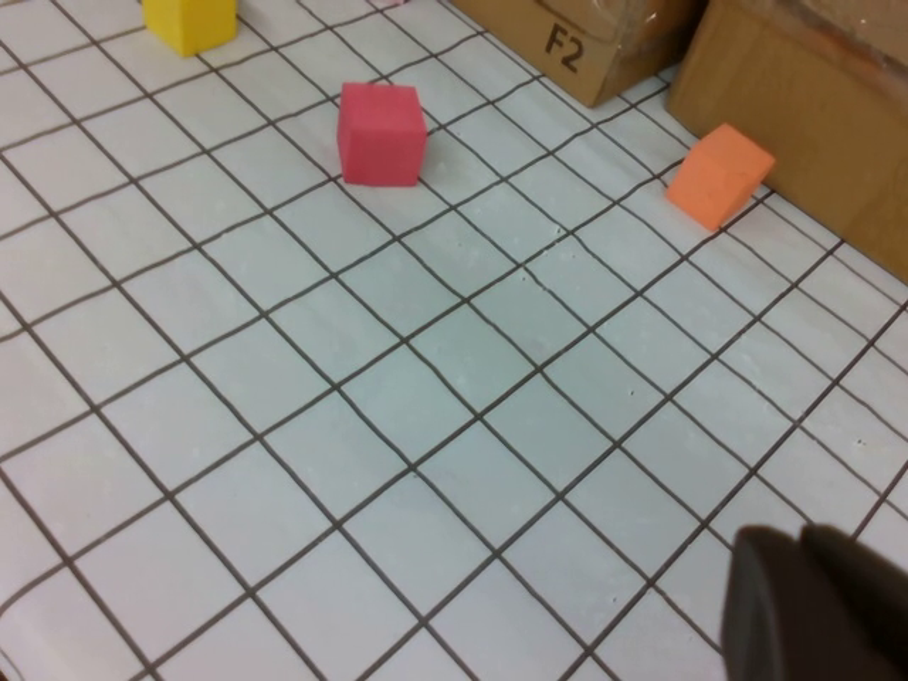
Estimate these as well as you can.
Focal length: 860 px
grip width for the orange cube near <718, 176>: 1.5 inches
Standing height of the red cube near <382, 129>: 1.4 inches
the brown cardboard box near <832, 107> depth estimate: 17.3 inches
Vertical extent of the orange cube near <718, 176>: 1.4 inches
